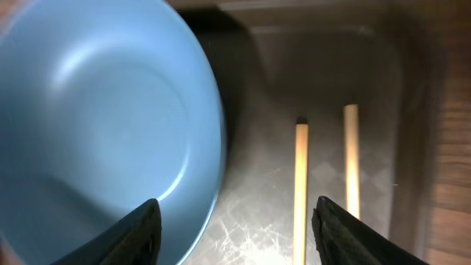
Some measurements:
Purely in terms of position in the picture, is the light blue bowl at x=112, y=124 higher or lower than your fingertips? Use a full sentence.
The light blue bowl at x=112, y=124 is higher in the picture.
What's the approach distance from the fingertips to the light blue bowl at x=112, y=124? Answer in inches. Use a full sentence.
Along where the gripper points, the separation between its tips and the light blue bowl at x=112, y=124 is 4.1 in.
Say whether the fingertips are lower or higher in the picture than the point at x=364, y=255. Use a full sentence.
The fingertips are higher in the picture.
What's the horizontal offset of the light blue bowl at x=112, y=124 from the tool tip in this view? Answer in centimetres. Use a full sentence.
The left/right gap between the gripper fingers and the light blue bowl at x=112, y=124 measures 9.8 cm to the left.
